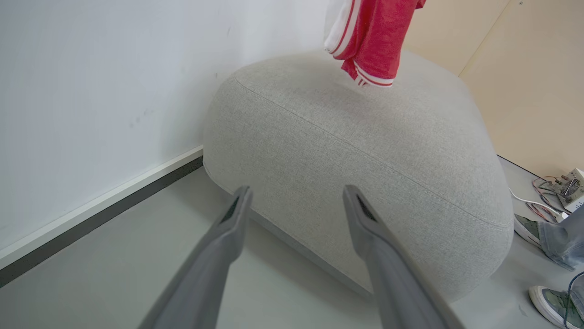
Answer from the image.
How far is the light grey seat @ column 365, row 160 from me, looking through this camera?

Looks like 32.3 cm.

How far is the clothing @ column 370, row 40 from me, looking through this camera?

Looks like 29.6 cm.

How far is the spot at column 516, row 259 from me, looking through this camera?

Looks like 74.1 cm.

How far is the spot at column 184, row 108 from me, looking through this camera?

Looks like 49.3 cm.

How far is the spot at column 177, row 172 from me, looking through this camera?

Looks like 57.3 cm.

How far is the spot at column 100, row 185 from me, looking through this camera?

Looks like 41.2 cm.

